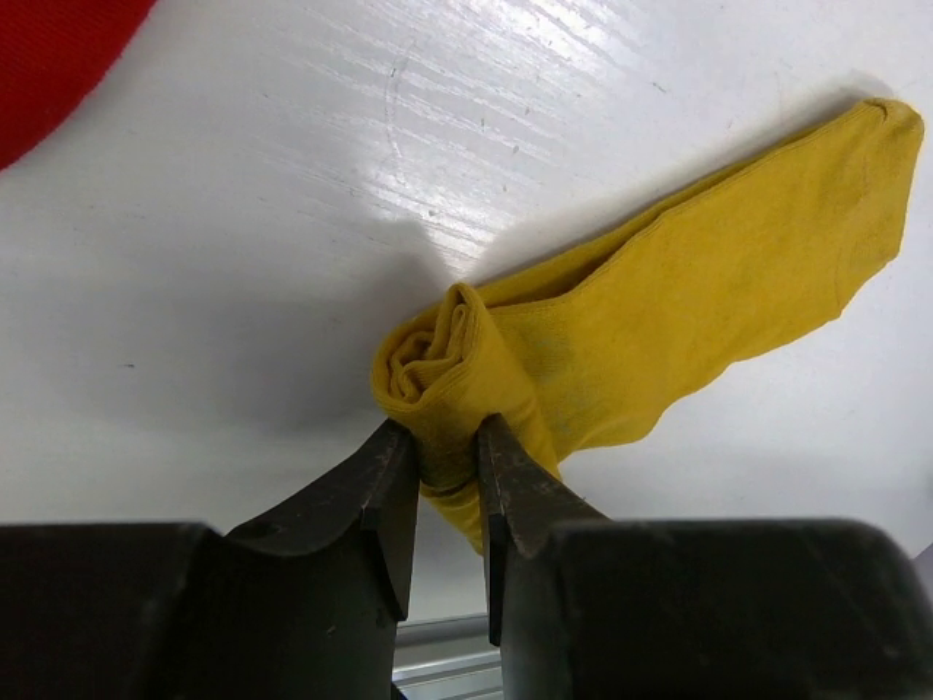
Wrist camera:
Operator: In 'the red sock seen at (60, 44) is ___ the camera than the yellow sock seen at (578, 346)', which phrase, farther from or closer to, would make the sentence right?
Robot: closer to
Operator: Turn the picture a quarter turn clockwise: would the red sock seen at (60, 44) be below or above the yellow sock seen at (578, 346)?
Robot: above
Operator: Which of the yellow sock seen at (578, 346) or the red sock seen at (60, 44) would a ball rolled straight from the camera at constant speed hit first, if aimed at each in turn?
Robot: the red sock
